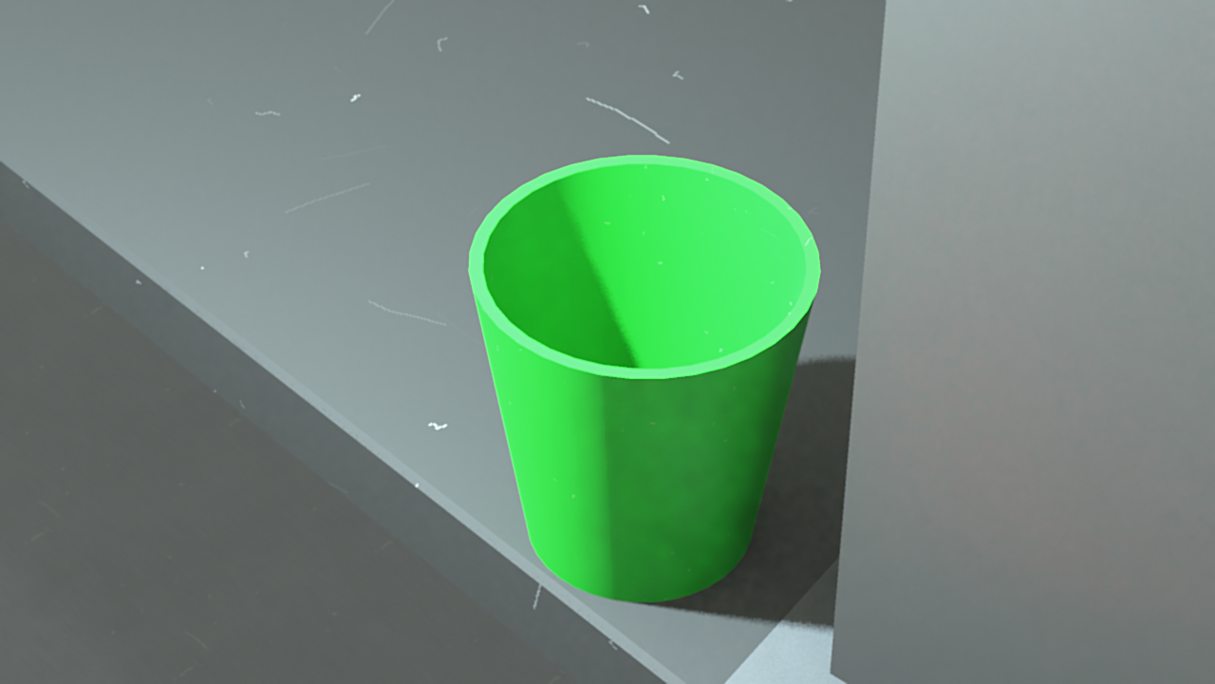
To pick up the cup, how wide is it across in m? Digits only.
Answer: 0.072
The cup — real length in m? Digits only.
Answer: 0.105
